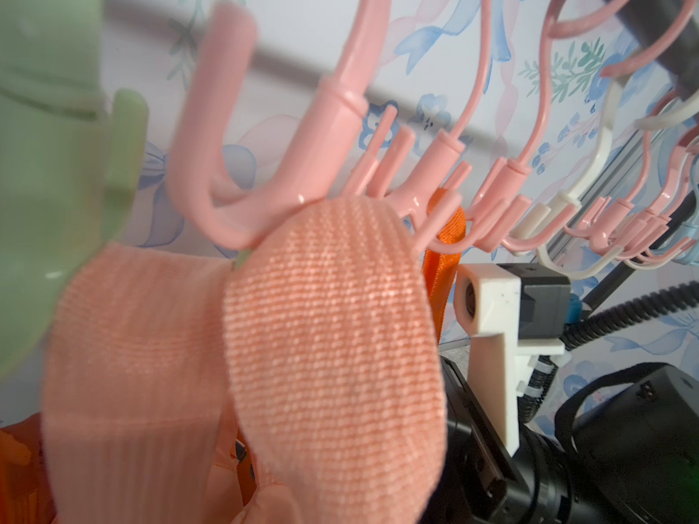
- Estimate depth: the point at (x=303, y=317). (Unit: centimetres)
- 5.6 cm
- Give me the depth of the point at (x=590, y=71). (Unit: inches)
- 17.3 in
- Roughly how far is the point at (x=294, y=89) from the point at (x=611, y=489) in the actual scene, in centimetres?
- 36.1 cm
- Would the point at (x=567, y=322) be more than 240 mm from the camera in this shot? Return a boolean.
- False
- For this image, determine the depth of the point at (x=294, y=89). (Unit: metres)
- 0.295 m
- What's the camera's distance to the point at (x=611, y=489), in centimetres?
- 14.2 cm
